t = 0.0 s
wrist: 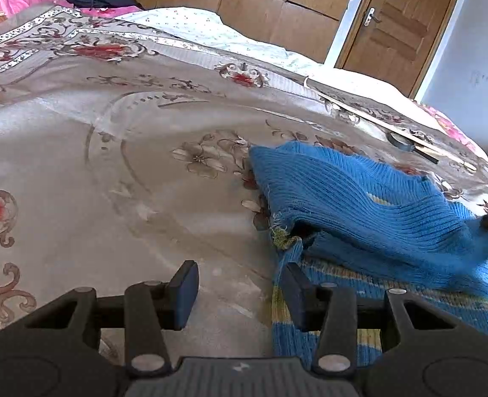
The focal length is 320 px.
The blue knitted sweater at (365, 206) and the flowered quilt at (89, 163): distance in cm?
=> 21.5 cm
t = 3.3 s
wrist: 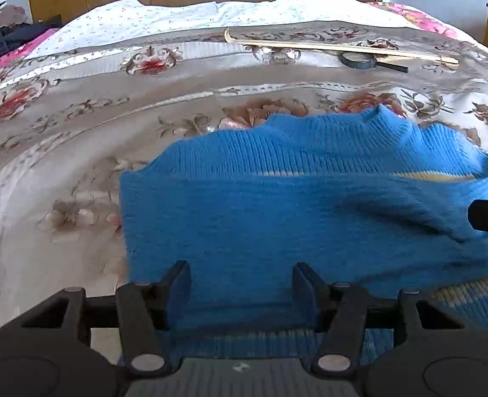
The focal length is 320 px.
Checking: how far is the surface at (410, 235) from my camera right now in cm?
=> 17.6 cm
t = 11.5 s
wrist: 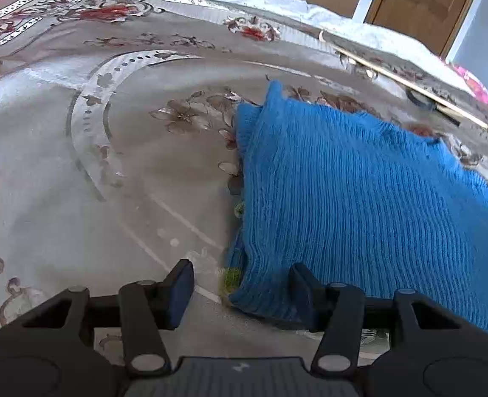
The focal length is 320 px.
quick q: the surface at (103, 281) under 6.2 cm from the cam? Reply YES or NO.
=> NO
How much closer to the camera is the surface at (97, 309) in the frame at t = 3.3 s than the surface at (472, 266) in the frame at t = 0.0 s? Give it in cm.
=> 14.3 cm
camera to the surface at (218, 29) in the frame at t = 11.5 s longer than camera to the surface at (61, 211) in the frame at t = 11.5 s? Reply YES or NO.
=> YES
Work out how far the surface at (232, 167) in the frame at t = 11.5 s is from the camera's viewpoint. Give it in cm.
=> 22.9 cm
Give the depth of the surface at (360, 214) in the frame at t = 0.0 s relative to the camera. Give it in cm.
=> 23.2 cm
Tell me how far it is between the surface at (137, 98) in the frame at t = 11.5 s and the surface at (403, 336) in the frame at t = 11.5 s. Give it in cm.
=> 26.2 cm
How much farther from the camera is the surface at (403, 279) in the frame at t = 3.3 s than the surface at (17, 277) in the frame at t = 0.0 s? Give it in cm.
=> 3.6 cm
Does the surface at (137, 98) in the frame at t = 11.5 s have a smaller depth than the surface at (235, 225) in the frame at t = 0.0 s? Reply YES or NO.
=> NO
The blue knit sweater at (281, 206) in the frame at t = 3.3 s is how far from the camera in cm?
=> 19.1 cm
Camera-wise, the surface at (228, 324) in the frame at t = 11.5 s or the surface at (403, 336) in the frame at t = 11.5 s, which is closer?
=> the surface at (403, 336) in the frame at t = 11.5 s
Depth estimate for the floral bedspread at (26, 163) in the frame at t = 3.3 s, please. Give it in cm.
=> 24.8 cm
